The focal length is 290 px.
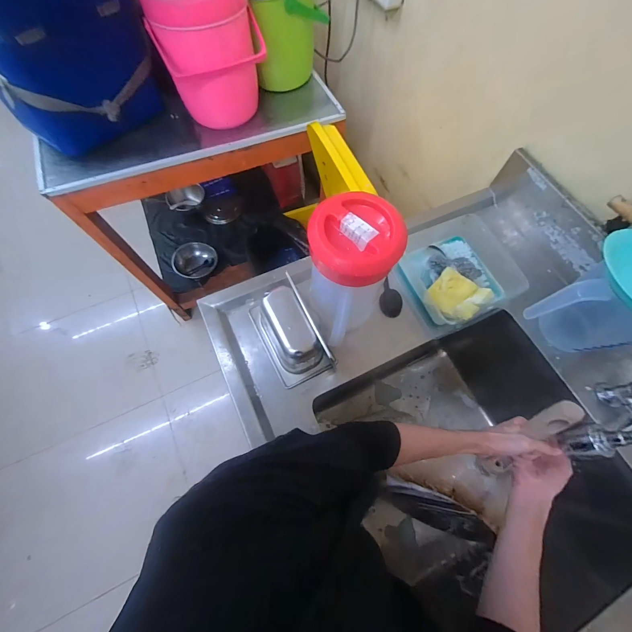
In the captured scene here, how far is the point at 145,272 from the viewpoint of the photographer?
3.567 ft

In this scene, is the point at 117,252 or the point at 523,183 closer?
the point at 523,183

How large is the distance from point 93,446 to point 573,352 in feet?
5.832

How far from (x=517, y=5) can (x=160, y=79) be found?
0.793 metres

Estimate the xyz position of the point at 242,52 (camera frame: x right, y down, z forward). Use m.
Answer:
(-0.175, -0.630, 0.692)

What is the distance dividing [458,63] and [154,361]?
1.581 m

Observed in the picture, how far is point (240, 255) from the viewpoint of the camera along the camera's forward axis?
4.603 feet

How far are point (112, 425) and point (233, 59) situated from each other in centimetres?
150.4

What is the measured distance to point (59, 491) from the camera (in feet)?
4.186

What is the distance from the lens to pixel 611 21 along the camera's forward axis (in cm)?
44.2

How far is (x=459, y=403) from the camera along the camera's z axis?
827 mm

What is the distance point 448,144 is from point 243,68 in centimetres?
56.2

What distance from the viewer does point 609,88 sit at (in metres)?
0.473

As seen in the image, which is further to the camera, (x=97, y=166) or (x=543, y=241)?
(x=97, y=166)

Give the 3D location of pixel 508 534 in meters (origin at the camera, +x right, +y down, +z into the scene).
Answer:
(0.271, 0.308, 0.408)

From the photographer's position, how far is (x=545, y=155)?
594 mm

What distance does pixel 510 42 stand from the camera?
0.571 metres

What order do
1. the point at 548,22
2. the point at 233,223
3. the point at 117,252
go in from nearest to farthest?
the point at 548,22 → the point at 117,252 → the point at 233,223

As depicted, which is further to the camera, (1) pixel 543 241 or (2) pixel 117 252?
(2) pixel 117 252

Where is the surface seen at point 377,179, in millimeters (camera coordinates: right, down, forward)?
(249, -550, 1169)

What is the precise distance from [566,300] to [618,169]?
258 millimetres

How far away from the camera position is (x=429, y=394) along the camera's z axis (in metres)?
0.837

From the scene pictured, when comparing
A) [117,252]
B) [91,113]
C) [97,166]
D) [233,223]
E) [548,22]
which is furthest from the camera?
[233,223]
